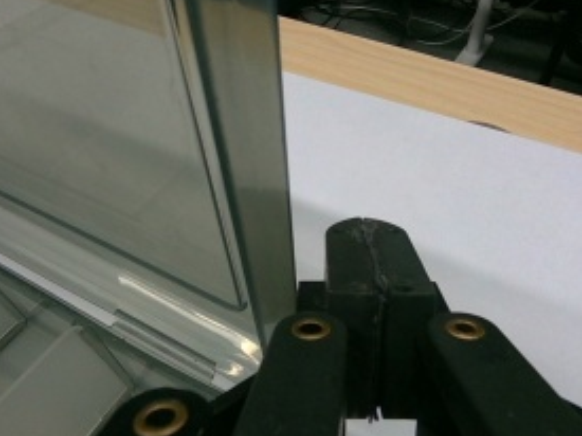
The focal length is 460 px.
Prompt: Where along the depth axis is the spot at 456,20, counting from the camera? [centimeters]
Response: 166.6 centimeters

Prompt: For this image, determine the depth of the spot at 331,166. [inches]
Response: 8.4 inches

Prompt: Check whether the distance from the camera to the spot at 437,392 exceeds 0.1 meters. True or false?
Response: False

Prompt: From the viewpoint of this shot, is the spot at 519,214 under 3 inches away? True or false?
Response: False

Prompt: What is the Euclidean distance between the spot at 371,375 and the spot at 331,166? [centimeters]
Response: 14.4 centimeters

